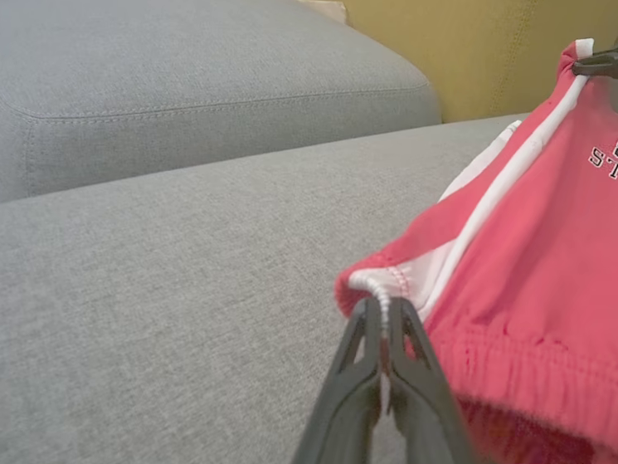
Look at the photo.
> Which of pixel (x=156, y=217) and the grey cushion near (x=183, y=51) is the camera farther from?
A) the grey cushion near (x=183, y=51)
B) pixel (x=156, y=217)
A) the grey cushion near (x=183, y=51)
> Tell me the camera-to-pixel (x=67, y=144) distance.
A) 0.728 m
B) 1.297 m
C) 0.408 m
C) 0.408 m
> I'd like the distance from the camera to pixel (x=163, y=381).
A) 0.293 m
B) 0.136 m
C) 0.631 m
B) 0.136 m
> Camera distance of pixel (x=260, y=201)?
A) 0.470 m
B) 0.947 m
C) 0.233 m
C) 0.233 m
